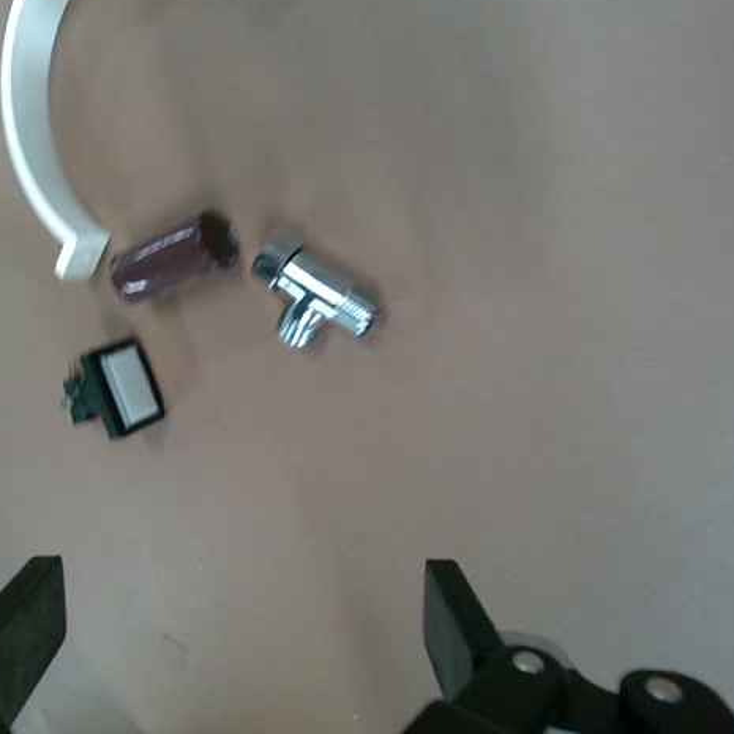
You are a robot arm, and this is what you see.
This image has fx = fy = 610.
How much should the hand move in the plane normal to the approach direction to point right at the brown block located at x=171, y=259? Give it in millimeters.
Left by 43 millimeters / up by 99 millimeters
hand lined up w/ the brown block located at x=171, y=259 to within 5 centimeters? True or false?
False
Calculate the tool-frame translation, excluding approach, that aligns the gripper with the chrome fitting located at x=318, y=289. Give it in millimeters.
Right by 26 millimeters / up by 84 millimeters
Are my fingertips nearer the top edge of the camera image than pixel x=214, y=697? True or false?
True
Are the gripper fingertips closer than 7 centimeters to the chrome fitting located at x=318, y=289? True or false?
False
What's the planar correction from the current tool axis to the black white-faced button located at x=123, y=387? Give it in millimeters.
Left by 76 millimeters / up by 33 millimeters
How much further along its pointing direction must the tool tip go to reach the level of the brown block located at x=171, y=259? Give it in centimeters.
13.5 centimeters
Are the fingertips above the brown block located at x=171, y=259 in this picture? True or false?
False
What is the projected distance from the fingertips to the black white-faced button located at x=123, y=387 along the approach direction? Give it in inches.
6.8 inches
